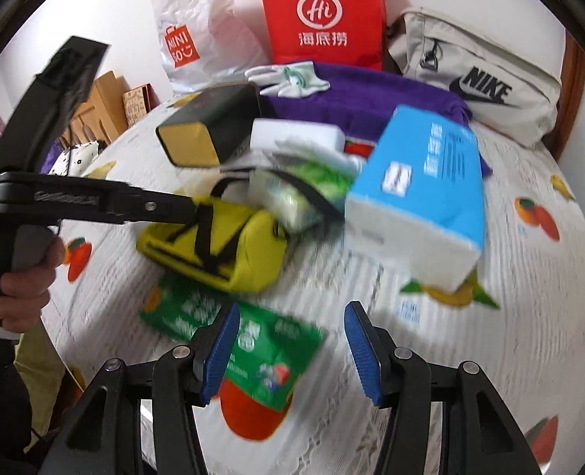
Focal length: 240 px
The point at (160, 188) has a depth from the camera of 24.8 cm.
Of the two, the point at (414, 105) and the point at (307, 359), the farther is the point at (414, 105).
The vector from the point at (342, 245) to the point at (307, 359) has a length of 8.5 cm.
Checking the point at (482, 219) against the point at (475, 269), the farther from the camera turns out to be the point at (475, 269).
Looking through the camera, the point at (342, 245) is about 17.5 cm away.
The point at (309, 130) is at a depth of 18.7 cm.
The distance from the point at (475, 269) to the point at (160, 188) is 32.4 cm.
